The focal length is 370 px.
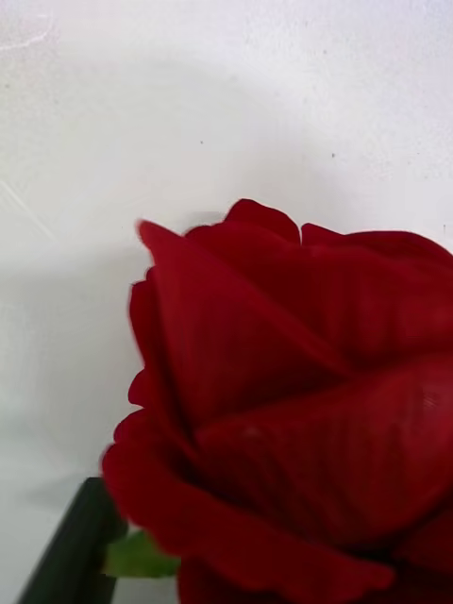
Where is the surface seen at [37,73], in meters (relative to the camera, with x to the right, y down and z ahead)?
(-0.044, -0.055, 0.087)

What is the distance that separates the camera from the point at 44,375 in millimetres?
97

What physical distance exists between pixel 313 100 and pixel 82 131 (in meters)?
0.06

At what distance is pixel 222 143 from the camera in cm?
9.7

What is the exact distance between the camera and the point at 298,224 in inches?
4.11

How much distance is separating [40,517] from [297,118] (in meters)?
0.13

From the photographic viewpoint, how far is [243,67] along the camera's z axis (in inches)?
3.75

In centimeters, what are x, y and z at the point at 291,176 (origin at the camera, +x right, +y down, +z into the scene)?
(1.9, -3.5, 10.2)

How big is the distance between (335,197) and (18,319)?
9.1 centimetres

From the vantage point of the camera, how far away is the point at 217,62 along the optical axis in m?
0.09

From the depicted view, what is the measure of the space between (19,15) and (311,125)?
0.246 feet

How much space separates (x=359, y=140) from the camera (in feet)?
0.34

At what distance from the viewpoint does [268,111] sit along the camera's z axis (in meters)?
0.10

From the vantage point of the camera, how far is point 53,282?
0.309ft
